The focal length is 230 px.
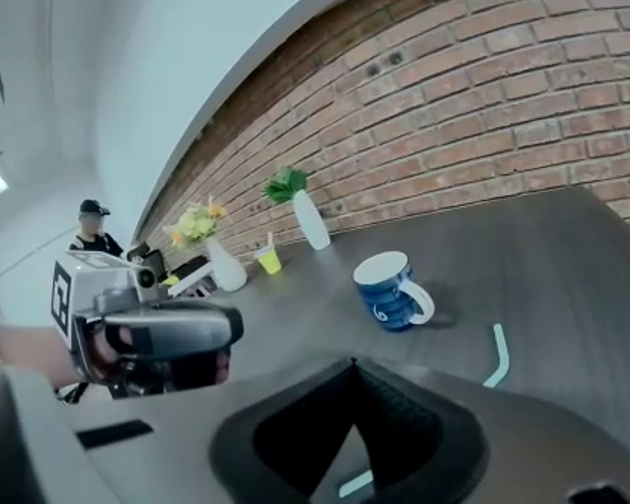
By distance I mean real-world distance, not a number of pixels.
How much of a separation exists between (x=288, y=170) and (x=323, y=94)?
26.8cm

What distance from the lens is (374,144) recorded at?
62.8cm

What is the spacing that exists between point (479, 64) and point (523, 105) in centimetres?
14.5

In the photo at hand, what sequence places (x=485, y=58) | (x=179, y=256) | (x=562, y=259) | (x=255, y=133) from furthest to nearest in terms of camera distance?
(x=179, y=256), (x=255, y=133), (x=485, y=58), (x=562, y=259)

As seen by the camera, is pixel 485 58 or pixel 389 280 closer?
pixel 389 280

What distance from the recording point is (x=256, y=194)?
1.067 m

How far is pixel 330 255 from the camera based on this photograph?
2.283ft

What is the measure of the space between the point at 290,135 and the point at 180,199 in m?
1.246

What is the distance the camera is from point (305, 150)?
31.01 inches

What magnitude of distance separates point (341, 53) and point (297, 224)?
0.666 m

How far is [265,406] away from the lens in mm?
67

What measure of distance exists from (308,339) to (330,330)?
0.042 m

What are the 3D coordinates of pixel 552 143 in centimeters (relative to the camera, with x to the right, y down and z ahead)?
(55.3, -26.6, 33.5)

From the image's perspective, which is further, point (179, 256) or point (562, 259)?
point (179, 256)

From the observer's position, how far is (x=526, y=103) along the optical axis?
1.097 ft

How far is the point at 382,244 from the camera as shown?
587 millimetres

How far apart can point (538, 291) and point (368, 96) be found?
0.630m

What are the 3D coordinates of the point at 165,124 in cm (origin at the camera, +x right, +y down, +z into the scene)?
(-79.9, -64.5, 102.8)

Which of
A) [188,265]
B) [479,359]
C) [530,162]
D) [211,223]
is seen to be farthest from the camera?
[188,265]

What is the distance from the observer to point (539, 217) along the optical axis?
1.079 feet

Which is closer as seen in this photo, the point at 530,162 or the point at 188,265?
the point at 530,162

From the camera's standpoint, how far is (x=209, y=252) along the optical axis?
780mm

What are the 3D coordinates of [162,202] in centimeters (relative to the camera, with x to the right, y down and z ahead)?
(-138.8, -43.7, 191.9)
